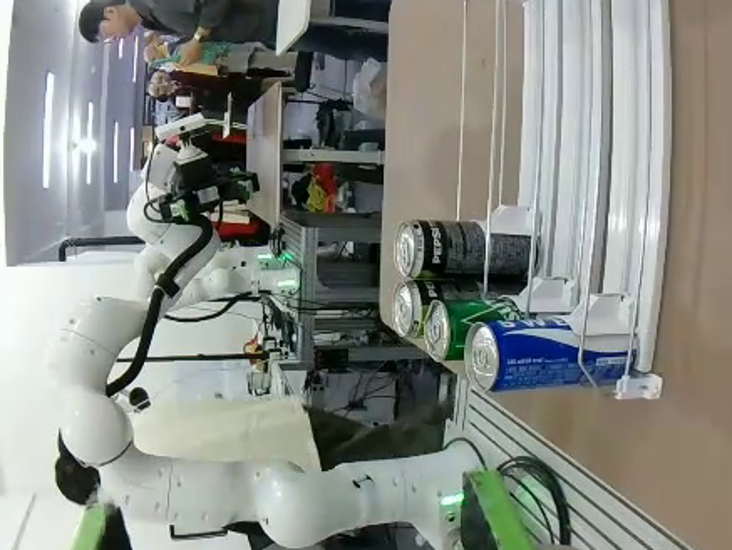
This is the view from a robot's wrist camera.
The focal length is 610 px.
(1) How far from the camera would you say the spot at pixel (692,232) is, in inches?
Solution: 16.1 inches.
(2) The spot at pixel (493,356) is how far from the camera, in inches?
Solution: 16.7 inches.
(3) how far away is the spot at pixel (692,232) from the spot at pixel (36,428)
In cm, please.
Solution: 466.9 centimetres.
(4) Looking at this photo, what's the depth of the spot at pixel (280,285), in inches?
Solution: 106.7 inches.
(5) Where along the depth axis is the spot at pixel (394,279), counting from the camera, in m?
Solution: 1.049 metres.
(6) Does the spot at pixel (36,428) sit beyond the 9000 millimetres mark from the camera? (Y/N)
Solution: N.
